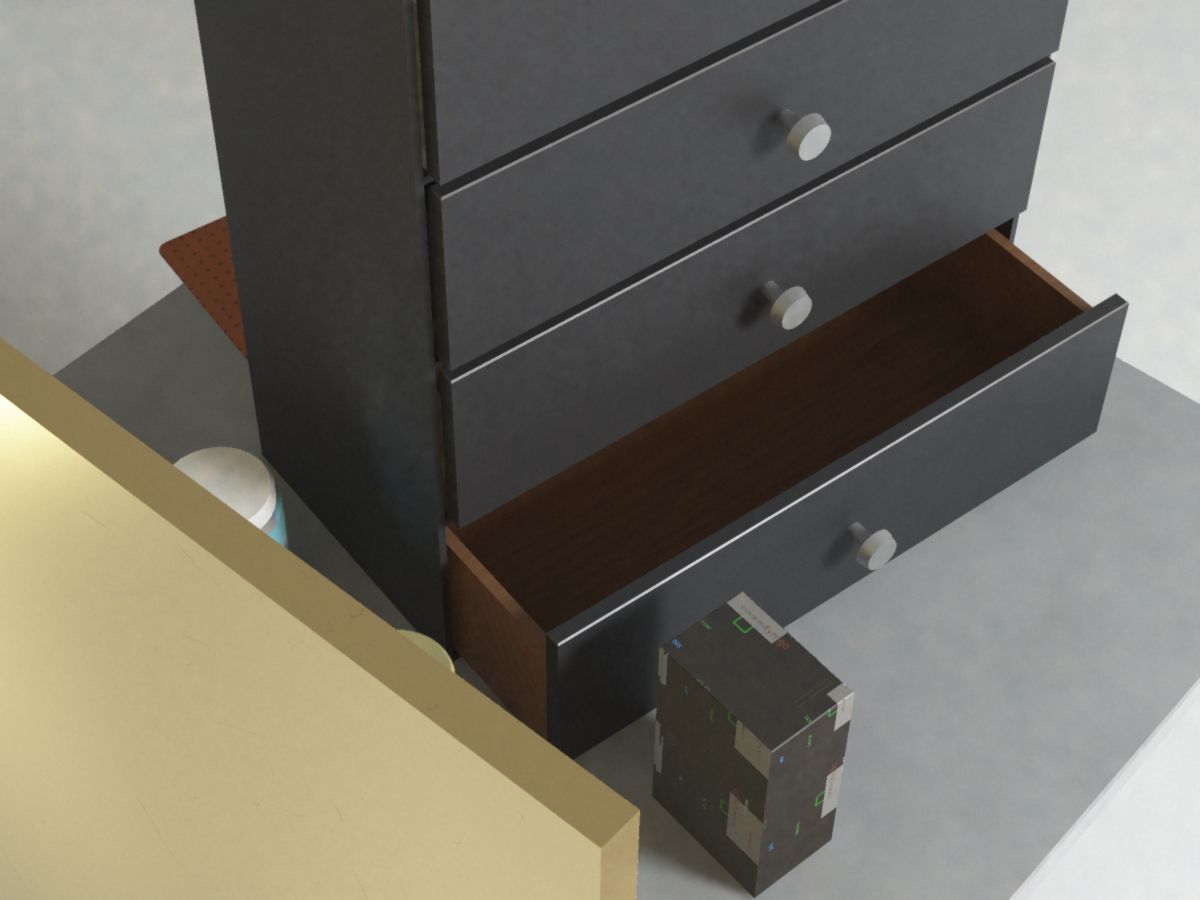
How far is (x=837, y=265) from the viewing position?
1.470 m

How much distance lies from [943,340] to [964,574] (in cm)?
21.0

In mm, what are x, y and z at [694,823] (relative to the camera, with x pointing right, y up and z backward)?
(57, -226, -1403)

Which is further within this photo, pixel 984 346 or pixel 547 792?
pixel 984 346

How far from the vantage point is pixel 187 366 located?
5.486 ft

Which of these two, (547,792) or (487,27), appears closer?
(547,792)

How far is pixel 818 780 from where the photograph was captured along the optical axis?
4.403 feet

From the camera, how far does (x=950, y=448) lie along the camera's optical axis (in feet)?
4.928

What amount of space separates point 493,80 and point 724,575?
390 millimetres

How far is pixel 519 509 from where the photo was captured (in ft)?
5.170

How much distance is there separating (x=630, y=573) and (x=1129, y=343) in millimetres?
1211

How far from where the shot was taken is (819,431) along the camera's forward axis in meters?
1.626

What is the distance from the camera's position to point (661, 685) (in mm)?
1342

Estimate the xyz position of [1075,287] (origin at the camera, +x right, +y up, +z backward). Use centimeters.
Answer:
(54.3, 18.5, -264.7)

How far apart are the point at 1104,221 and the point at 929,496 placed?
1287mm

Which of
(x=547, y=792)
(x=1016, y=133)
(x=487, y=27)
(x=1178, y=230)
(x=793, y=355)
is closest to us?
(x=547, y=792)

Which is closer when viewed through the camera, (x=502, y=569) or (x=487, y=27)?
(x=487, y=27)

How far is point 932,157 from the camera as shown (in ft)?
4.791

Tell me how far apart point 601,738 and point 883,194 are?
38.3 cm

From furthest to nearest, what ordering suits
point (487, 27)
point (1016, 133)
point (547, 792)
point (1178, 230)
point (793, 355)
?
point (1178, 230), point (793, 355), point (1016, 133), point (487, 27), point (547, 792)

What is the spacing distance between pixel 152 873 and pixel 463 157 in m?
0.389

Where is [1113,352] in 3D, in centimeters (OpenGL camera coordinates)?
(34.7, 6.6, -156.6)

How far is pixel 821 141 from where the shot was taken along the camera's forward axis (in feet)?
4.331
